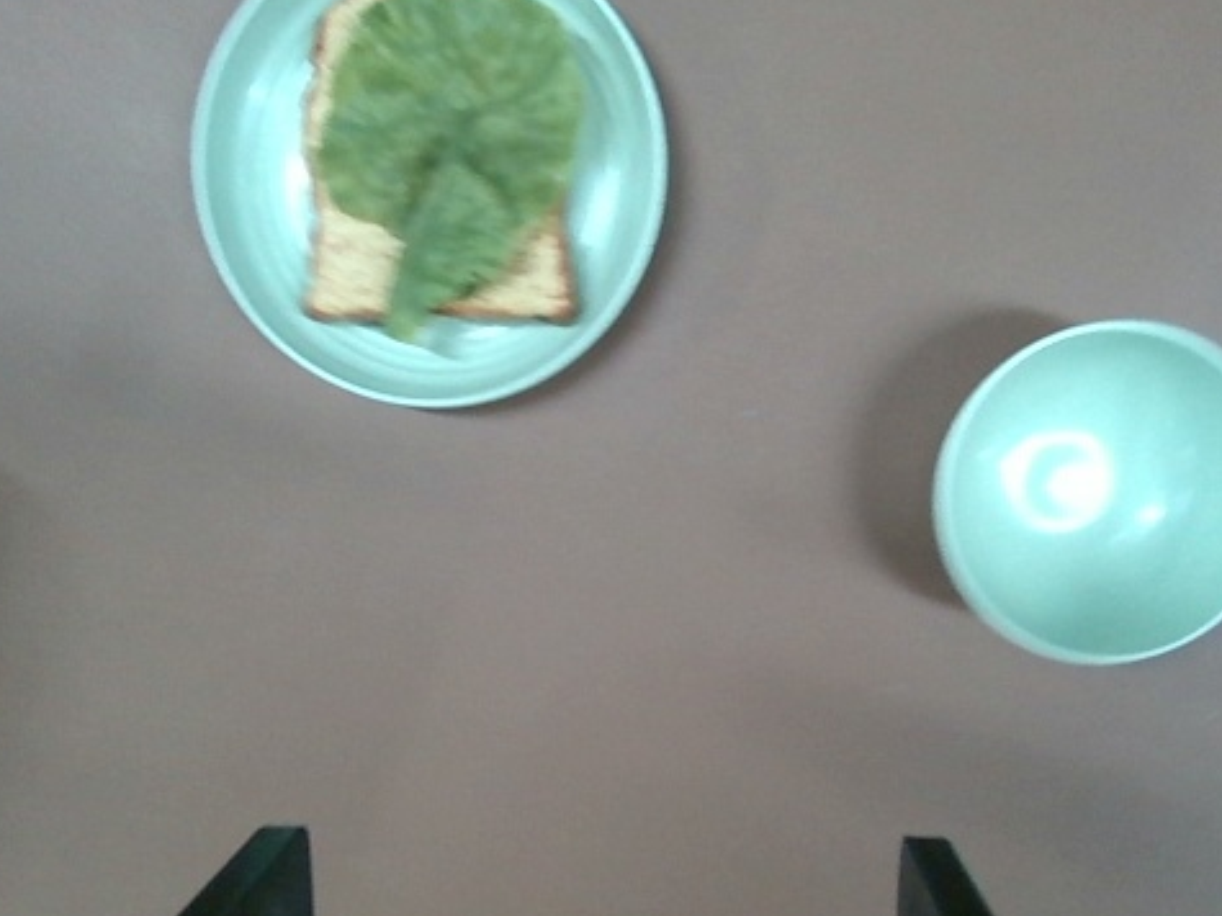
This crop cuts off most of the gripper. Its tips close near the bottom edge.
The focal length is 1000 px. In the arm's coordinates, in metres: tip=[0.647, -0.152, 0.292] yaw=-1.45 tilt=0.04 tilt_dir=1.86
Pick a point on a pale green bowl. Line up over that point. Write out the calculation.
Pale green bowl: at (1115, 464)
Where the gripper would land: (673, 588)
Error right in the image ≈ 0.192 m
Error up in the image ≈ 0.054 m
Image right, in the arm's axes = (cos(yaw), sin(yaw)) = (cos(-1.45), sin(-1.45)) = (0.121, -0.993)
Image up, in the arm's axes = (-sin(yaw), cos(yaw)) = (0.993, 0.121)
Move = error right * image right + error up * image up = 0.192 * (0.121, -0.993) + 0.054 * (0.993, 0.121) = (0.077, -0.184) m
Goal = tip + move = (0.647, -0.152) + (0.077, -0.184) = (0.724, -0.336) m
Distance to move = sqrt(0.077^2 + (-0.184)^2) = 0.199 m
Lined up already (within 0.02 m)? 0.199 >= 0.02, so no
